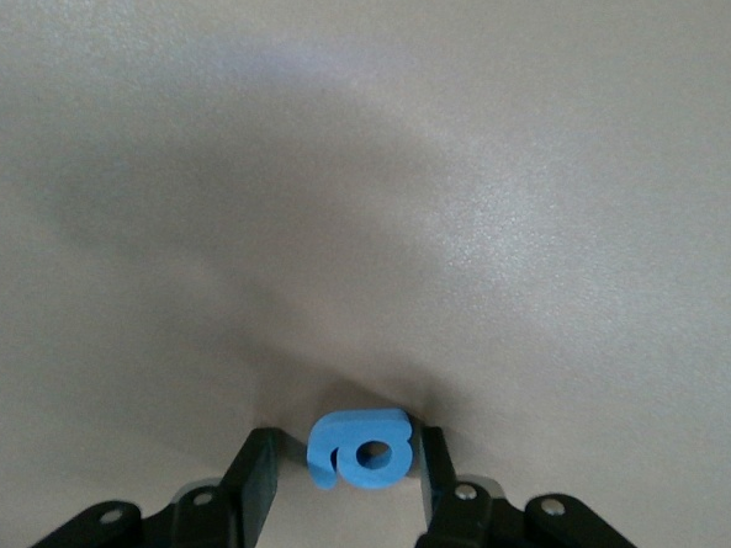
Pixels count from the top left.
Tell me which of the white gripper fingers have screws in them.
The gripper fingers are black rather than white, and both have screws in them.
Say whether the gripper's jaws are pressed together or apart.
apart, with a gap between them
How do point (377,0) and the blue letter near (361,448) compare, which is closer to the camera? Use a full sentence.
In this photo, of point (377,0) and the blue letter near (361,448), the one closer to the camera is point (377,0).
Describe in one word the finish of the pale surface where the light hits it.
shiny
